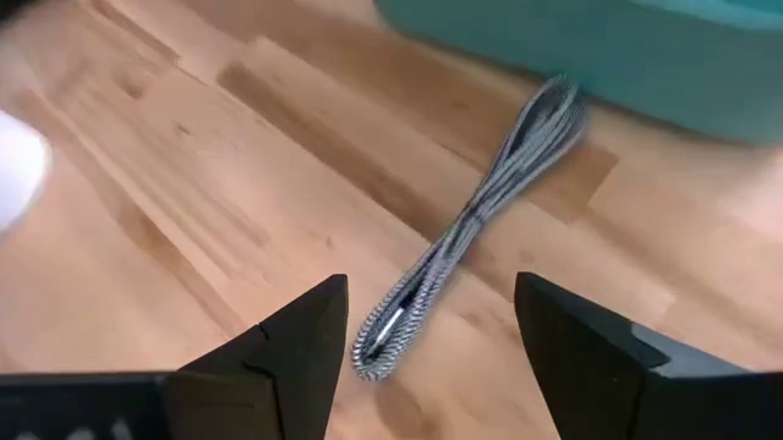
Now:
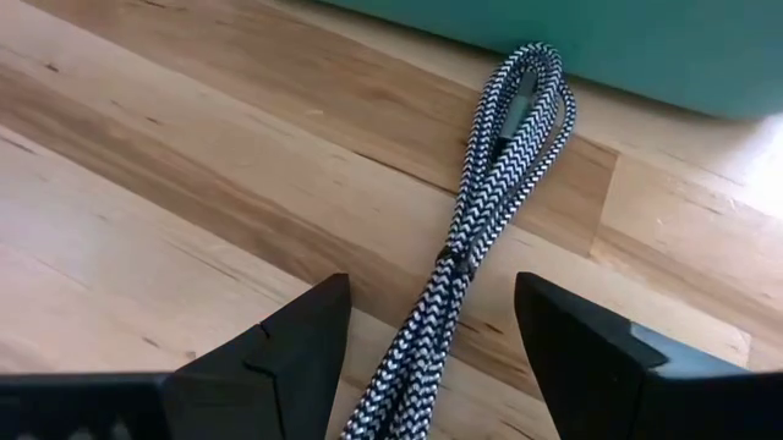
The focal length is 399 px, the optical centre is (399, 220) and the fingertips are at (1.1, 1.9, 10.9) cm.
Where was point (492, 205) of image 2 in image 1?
[504, 180]
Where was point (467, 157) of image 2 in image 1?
[499, 148]
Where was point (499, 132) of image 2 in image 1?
[524, 134]
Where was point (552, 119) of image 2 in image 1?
[563, 128]
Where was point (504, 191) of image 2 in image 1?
[515, 172]
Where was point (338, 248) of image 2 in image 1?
[413, 198]
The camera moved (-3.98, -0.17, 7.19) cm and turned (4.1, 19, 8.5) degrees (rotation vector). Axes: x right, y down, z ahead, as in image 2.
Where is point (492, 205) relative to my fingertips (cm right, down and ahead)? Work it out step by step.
Match in image 1: (504, 180)
Lens distortion: small
Without the rotation = (504, 180) rotated by (-4.1, -19, -8.5) degrees = (365, 205)
Disparity in x = 365 - 492 = -127 px
Pixels from centre = 365 - 399 = -34 px
Depth = (focal length * move right - pixels from centre * move ahead) / disparity = (399 * (-3.98) - (-34) * 7.19) / (-127) = (-1588.02 - (-244.46)) / (-127) = -1343.56 / (-127) = 10.6 cm
Right of the camera = (x - centre x) * depth / focal length = (492 - 399) * 10.6 / 399 = 2.5 cm
Down from the camera = (y - centre y) * depth / focal length = (205 - 220) * 10.6 / 399 = -0.4 cm
Offset = (right, down, depth) - fingertips = (2.5, -0.4, 10.6) - (1.1, 1.9, 10.9) = (1.4, -2.3, -0.3) cm
Between the fingers? no
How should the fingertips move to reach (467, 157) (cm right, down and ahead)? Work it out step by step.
Match in image 1: (499, 148)
Lens distortion: small
Without the rotation = (499, 148) rotated by (-4.1, -19, -8.5) degrees = (355, 175)
Disparity in x = 355 - 467 = -112 px
Pixels from centre = 355 - 399 = -44 px
Depth = (focal length * move right - pixels from centre * move ahead) / disparity = (399 * (-3.98) - (-44) * 7.19) / (-112) = (-1588.02 - (-316.36)) / (-112) = -1271.66 / (-112) = 11.4 cm
Right of the camera = (x - centre x) * depth / focal length = (467 - 399) * 11.4 / 399 = 1.9 cm
Down from the camera = (y - centre y) * depth / focal length = (157 - 220) * 11.4 / 399 = -1.8 cm
Offset = (right, down, depth) - fingertips = (1.9, -1.8, 11.4) - (1.1, 1.9, 10.9) = (0.8, -3.7, 0.5) cm
Between the fingers? no
